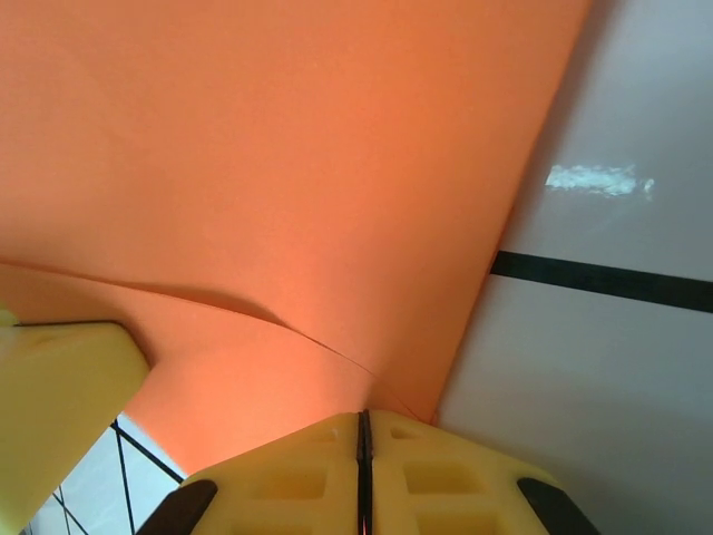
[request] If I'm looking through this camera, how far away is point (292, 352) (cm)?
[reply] 9 centimeters
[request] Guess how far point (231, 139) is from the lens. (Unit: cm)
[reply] 8 centimeters
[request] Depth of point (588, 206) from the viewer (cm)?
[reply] 6 centimeters
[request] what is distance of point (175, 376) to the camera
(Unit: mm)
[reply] 108 millimeters
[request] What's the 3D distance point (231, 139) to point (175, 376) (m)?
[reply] 0.06 meters
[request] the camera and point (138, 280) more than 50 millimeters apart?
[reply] yes
